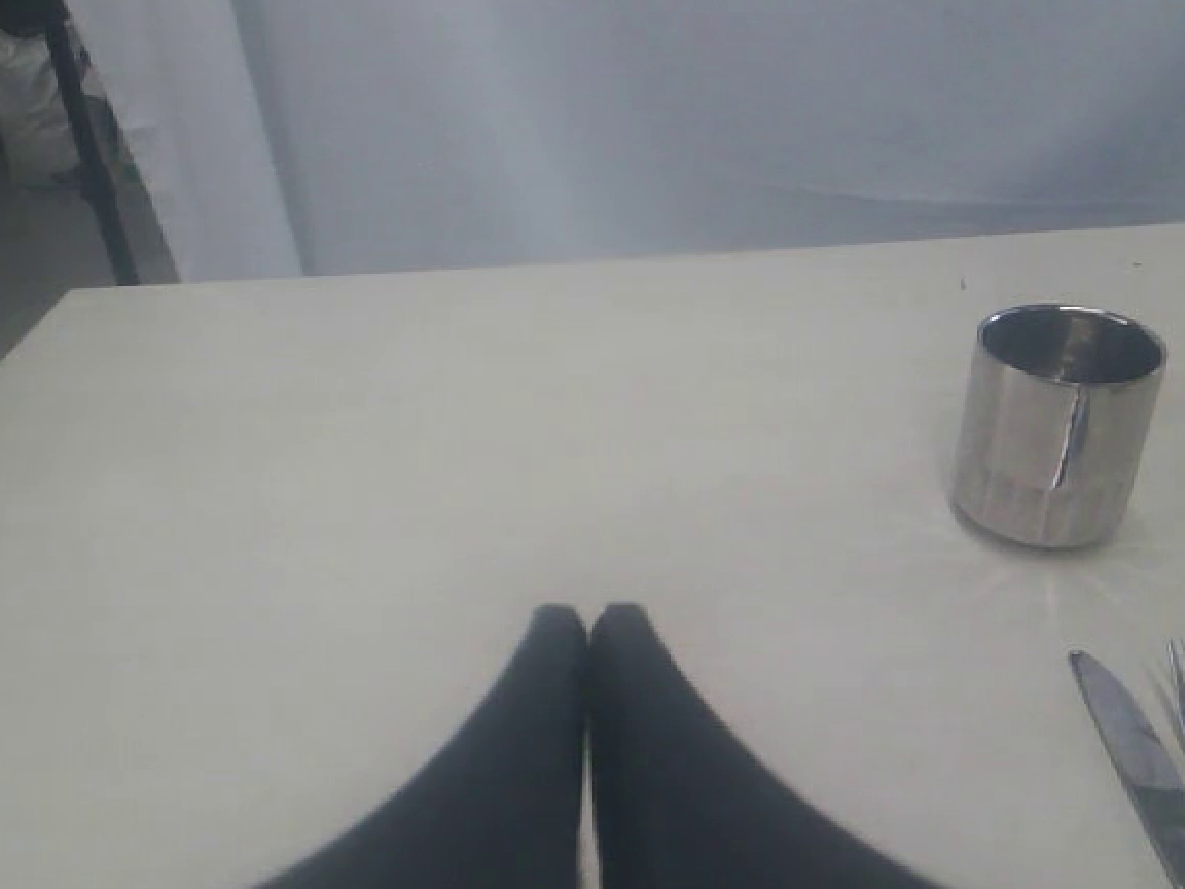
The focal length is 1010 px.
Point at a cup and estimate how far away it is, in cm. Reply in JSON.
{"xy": [1039, 381], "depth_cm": 37.1}
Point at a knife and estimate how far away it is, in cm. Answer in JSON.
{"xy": [1148, 776], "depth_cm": 31.4}
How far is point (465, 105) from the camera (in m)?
0.824
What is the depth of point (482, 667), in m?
0.376
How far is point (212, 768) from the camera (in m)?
0.348
